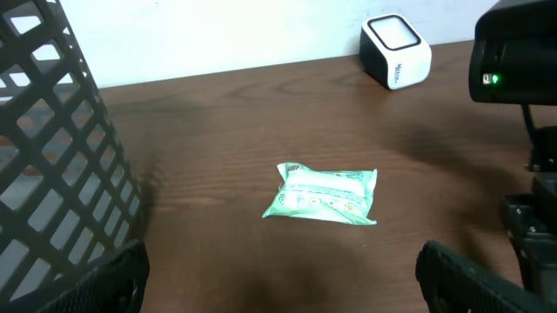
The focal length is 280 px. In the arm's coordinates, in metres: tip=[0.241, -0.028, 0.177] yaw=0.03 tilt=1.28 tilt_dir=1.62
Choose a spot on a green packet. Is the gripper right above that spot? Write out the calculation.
Green packet: pixel (325, 196)
Spot straight below the gripper: below the image
Gap right in the image ≈ 0.038 m
Gap up in the image ≈ 0.157 m
Image right, in the arm's axes = (cos(yaw), sin(yaw)) = (cos(0.03), sin(0.03)) = (1.000, 0.030)
Image up, in the arm's axes = (-sin(yaw), cos(yaw)) = (-0.030, 1.000)
Move = gap right × image right + gap up × image up = 0.038 × (1.000, 0.030) + 0.157 × (-0.030, 1.000) = (0.033, 0.158) m
New position = tip + move = (0.241, -0.028) + (0.033, 0.158) = (0.274, 0.130) m
Distance to move = √(0.033² + 0.158²) = 0.161 m
Lined up (within 0.02 m)? 0.161 ≥ 0.02, so no
